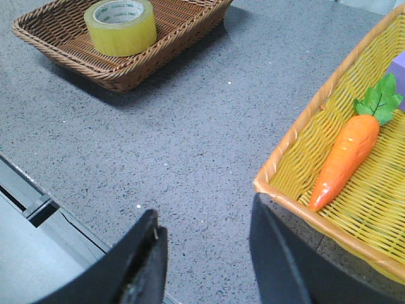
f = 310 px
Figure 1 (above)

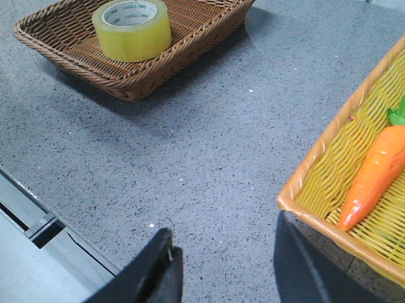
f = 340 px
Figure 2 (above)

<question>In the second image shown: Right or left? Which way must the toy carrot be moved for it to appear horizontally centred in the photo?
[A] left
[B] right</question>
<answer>[A] left</answer>
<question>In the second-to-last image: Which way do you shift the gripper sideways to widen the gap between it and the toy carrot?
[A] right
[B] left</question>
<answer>[B] left</answer>
